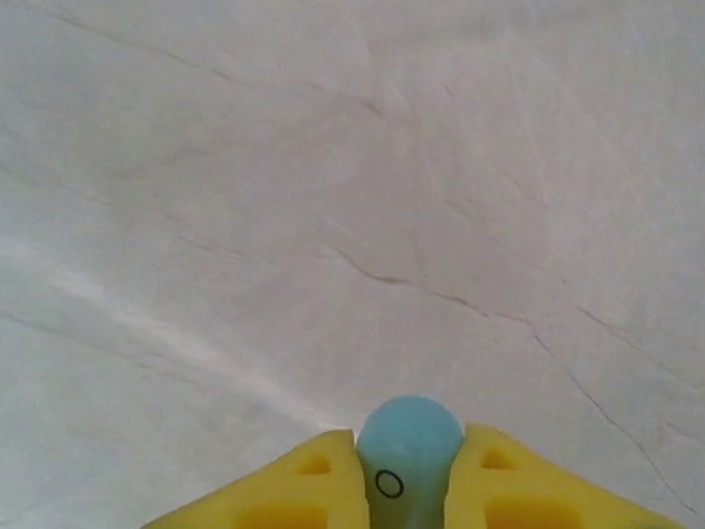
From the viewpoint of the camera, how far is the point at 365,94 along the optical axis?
0.185 metres

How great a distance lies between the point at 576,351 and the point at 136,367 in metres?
0.146

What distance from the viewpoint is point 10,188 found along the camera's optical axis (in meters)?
0.203

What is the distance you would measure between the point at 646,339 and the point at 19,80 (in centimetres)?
21.5

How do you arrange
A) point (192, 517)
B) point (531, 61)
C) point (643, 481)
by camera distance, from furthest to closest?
1. point (643, 481)
2. point (531, 61)
3. point (192, 517)

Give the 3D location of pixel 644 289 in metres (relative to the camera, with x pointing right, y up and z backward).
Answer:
(0.093, -0.008, -0.188)

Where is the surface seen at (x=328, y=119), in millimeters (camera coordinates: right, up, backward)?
(-7, 45, -188)

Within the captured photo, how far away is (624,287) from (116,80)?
0.172 m

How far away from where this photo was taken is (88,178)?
0.656 feet

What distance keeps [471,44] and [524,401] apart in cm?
11.5

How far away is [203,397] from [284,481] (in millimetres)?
142

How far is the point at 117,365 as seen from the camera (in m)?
0.213

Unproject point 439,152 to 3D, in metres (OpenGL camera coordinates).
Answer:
(0.027, 0.035, -0.186)

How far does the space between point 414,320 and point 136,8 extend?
12.9 centimetres

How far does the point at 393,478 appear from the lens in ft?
0.265

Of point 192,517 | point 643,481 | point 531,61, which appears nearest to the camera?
point 192,517

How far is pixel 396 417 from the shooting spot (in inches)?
3.34

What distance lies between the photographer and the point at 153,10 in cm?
18.6

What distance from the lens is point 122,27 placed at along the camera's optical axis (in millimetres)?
188

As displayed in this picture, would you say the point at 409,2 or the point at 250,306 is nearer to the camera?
the point at 409,2

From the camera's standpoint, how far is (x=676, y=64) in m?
0.173

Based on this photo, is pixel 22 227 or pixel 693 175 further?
pixel 22 227
